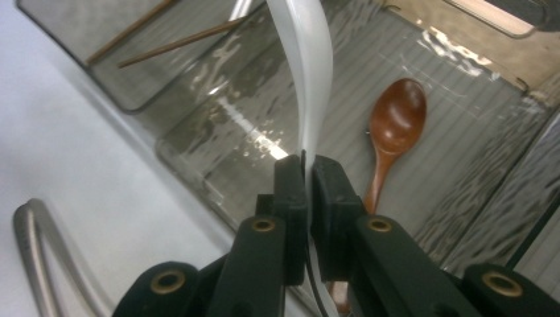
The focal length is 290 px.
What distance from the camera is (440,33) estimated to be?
0.882 ft

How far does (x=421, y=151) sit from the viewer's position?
0.232m

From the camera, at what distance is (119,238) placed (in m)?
0.225

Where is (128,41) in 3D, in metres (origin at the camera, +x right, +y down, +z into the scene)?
(-0.154, -0.120, 0.291)

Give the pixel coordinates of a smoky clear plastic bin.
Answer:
(218, 141)

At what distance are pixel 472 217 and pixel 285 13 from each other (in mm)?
138

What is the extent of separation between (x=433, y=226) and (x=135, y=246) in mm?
227

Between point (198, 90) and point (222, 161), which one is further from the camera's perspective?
point (222, 161)

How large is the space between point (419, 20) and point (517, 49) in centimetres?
8.5

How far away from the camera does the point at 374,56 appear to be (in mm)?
266

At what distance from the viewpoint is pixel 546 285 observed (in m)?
0.194

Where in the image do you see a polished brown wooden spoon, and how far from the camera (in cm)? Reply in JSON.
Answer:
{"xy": [392, 130], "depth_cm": 22.0}

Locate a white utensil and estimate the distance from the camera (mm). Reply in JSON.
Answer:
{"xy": [311, 73], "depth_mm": 84}

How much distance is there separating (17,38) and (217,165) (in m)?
0.269

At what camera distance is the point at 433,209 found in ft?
0.708

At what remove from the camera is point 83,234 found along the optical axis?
0.227 meters

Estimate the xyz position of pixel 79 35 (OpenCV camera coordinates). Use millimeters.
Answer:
(-202, -125, 288)

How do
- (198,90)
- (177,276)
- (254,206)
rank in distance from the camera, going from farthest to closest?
(254,206), (198,90), (177,276)

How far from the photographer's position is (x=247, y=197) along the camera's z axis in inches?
8.94

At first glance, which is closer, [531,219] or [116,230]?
[531,219]
